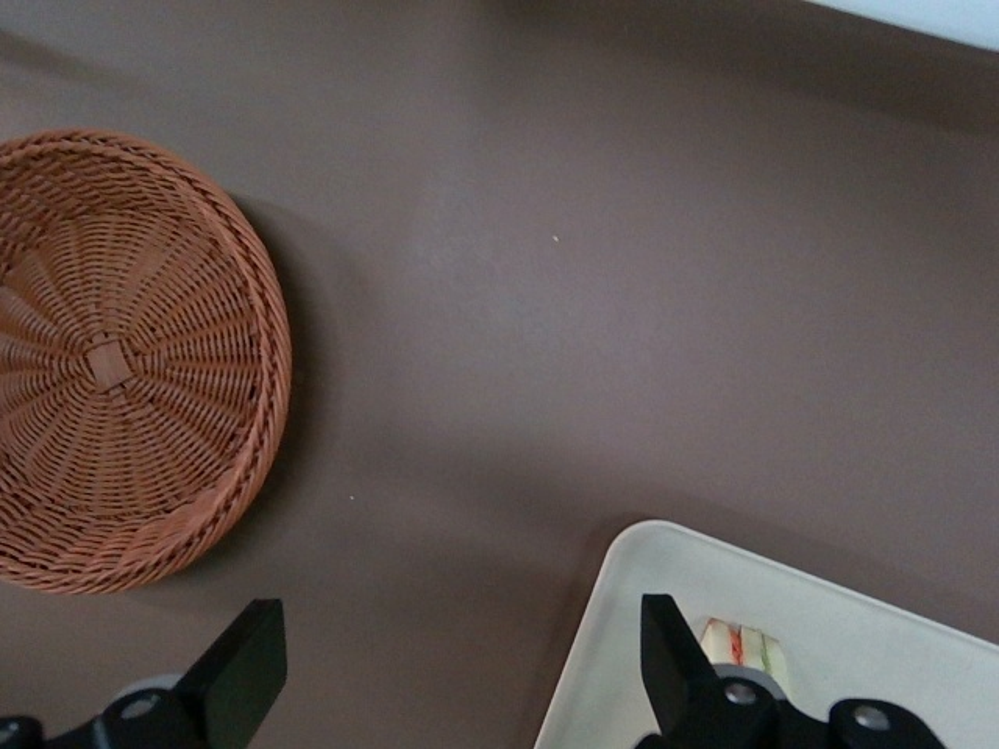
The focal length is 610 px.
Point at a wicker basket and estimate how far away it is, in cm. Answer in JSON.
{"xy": [147, 347], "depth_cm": 41.7}
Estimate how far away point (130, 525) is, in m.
0.420
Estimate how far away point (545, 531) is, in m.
0.400
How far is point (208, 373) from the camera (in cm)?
41.4
